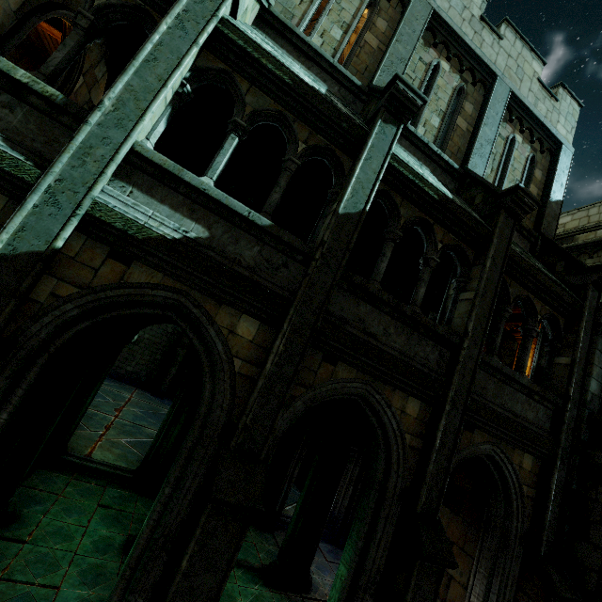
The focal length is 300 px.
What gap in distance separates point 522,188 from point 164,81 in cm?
646

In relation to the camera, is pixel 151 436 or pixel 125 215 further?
pixel 151 436

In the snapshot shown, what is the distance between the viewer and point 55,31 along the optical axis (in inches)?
307

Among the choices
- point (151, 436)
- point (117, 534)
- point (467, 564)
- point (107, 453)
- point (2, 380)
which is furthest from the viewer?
point (151, 436)

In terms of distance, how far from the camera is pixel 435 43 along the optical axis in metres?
8.00

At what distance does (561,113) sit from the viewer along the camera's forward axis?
32.1 feet

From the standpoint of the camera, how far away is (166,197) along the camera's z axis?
13.1 feet

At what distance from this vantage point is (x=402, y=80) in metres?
4.96

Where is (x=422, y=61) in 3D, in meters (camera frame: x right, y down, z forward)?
(3.19, -6.27, 7.88)

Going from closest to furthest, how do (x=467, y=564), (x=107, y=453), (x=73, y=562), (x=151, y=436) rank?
(x=73, y=562) < (x=467, y=564) < (x=107, y=453) < (x=151, y=436)

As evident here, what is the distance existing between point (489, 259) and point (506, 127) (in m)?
5.91

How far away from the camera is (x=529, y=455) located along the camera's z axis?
6176mm

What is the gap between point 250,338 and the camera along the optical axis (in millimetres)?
4254

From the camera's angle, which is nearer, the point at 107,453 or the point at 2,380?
the point at 2,380

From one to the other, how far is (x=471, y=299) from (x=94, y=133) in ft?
21.0

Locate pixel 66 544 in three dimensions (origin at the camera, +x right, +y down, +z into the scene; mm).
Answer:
(-4267, 4421, 5473)

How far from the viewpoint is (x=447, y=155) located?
26.0ft

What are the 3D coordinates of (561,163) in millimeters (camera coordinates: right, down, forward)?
(8141, -4313, 9422)

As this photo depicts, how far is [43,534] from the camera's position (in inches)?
215

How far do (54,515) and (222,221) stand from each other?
684 cm

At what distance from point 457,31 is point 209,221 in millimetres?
9147

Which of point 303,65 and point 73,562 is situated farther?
point 303,65

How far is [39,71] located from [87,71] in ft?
18.3
